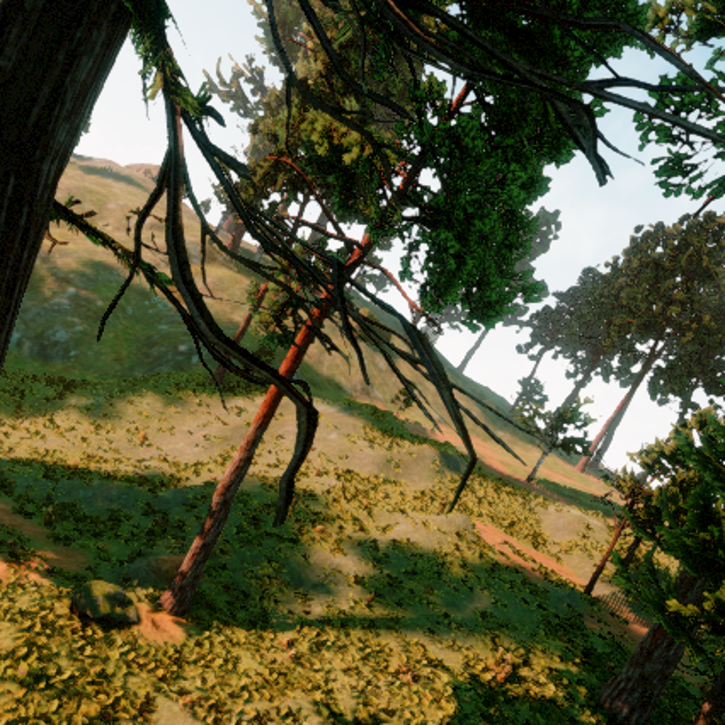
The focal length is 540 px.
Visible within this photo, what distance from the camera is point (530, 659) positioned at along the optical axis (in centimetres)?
1598

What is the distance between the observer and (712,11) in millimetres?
19148

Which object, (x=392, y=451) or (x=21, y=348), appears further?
(x=21, y=348)

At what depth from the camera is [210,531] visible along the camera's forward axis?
48.5 ft

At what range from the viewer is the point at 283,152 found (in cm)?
3373

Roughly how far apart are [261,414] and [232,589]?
6280mm

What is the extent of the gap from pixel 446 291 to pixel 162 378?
85.3 ft

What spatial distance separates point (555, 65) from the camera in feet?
45.3

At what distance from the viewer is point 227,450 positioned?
93.7 feet

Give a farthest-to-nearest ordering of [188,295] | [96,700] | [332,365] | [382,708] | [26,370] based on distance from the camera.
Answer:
[332,365]
[26,370]
[382,708]
[96,700]
[188,295]

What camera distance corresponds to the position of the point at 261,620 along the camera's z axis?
15.8m

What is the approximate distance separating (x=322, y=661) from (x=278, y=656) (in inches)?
48.8

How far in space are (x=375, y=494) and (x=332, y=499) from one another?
3.08 m

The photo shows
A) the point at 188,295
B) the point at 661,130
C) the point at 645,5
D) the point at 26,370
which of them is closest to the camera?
the point at 188,295

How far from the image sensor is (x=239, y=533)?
19095 millimetres

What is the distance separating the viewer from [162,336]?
42099mm

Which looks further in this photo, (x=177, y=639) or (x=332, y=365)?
(x=332, y=365)

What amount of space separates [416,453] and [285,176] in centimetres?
1737

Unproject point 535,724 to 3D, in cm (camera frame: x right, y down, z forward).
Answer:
(423, 890, 1277)

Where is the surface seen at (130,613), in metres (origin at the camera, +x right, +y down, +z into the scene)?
(-6.33, 6.83, 13.54)

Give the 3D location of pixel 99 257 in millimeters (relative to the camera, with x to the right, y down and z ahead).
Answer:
(-23768, -9222, 48559)

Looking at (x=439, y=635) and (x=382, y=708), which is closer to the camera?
(x=382, y=708)

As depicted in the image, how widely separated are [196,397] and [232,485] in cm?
1932
